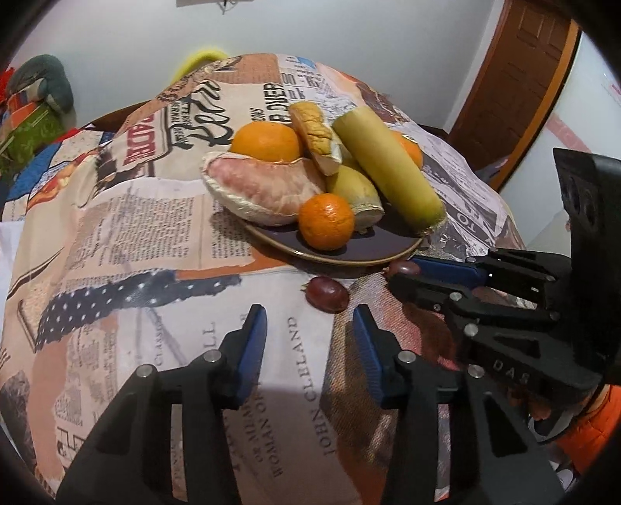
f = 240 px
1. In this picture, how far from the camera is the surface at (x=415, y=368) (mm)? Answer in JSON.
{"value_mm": 66}
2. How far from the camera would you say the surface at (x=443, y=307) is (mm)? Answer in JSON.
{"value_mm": 115}
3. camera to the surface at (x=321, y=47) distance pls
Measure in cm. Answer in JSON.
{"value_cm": 106.0}
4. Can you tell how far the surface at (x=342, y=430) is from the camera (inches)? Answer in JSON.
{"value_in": 3.7}
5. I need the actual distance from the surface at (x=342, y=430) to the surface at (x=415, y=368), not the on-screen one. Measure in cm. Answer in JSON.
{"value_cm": 6.0}
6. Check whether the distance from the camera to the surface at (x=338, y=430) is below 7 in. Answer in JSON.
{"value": true}
